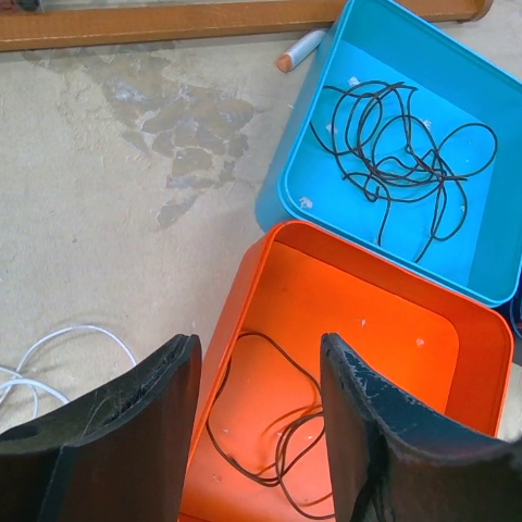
1. Pushing it away from the image centre, which direction does the blue tray at (383, 46) go: left or right?
Right.
2. Suppose a toy car drives from the blue tray at (383, 46) straight to the photo's left side. Does it have to cross the middle of the photo?
Yes.
